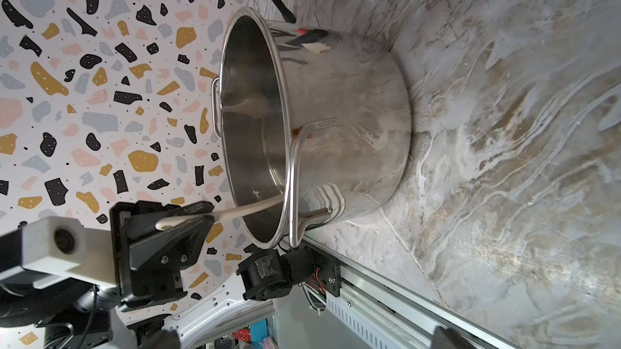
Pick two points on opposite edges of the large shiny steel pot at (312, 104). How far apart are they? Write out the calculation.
Actual size ≈ 21.0 cm
Edges: (280, 238), (332, 31)
Size in the image = √((332 - 280)² + (238 - 31)²) = 213 px
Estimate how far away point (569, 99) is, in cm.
19.7
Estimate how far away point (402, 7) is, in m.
0.308
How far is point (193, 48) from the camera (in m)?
0.714
